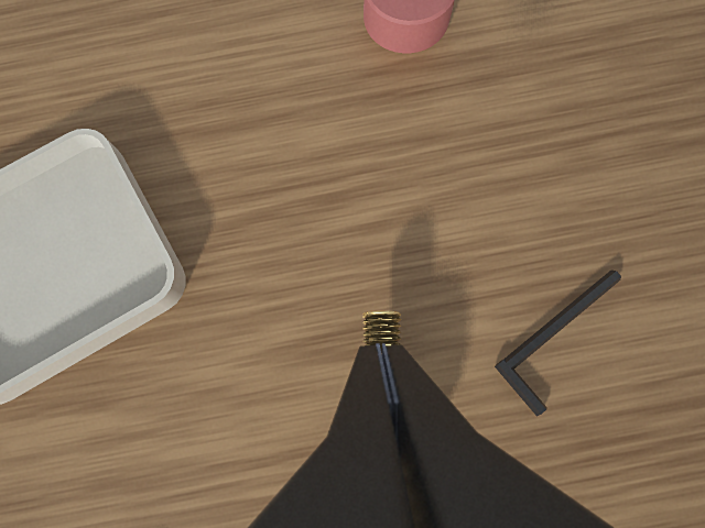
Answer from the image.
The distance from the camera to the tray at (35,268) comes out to 10 inches.
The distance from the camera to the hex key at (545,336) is 9 inches.
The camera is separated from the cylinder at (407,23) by 10 inches.
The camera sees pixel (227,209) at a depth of 10 inches.
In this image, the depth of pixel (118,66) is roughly 11 inches.
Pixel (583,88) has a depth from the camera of 10 inches.
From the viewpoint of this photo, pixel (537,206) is 10 inches away.
